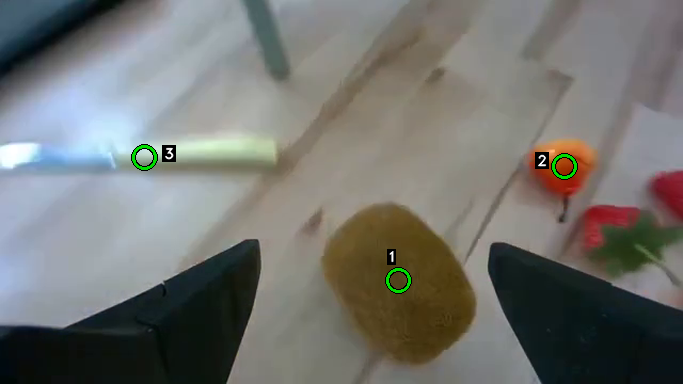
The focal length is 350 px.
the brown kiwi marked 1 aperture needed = 2.0 inches.
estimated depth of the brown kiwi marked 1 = 5.4 inches.
